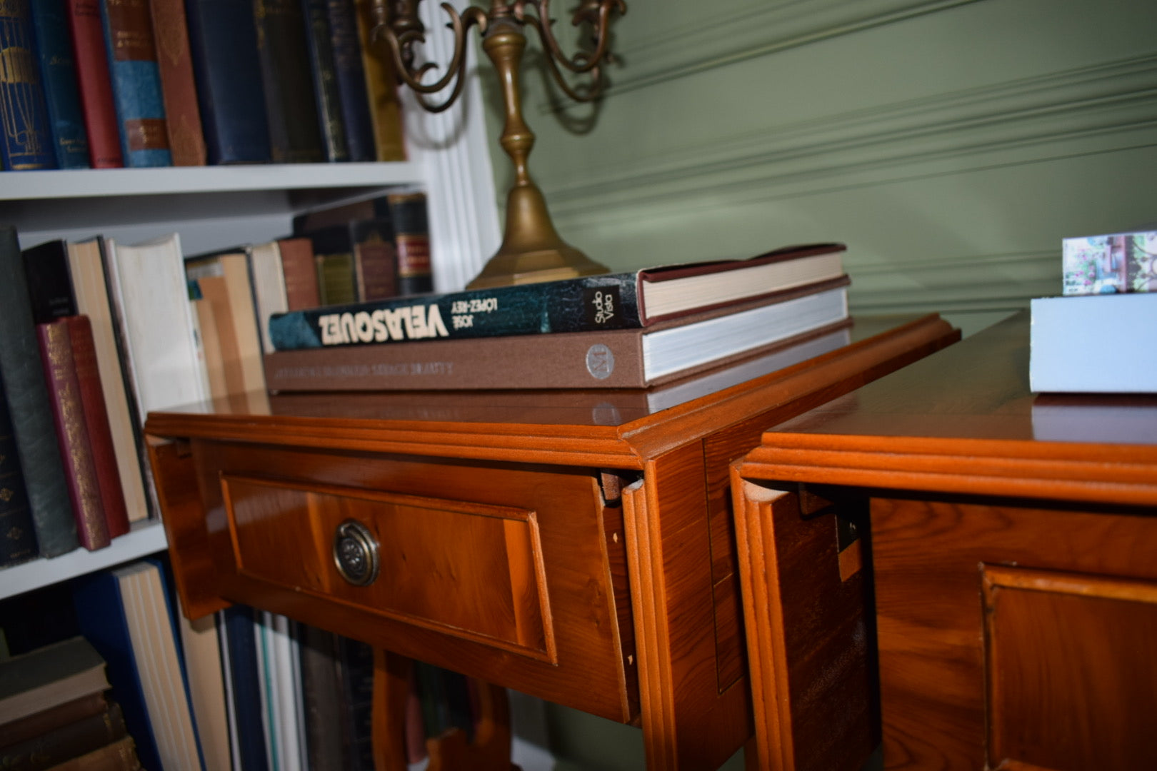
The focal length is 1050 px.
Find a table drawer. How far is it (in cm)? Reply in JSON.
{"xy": [434, 562], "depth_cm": 69.4}
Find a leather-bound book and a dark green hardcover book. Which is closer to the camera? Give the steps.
Leather-bound book: at (73, 432), depth ~ 93.4 cm
Dark green hardcover book: at (566, 300), depth ~ 68.4 cm
Depths: 68.4 < 93.4
Closer to the camera: dark green hardcover book
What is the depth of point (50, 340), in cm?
91.3
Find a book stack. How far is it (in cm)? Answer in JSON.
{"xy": [565, 328], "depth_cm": 69.0}
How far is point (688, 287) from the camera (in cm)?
68.2
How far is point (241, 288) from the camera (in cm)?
109.2
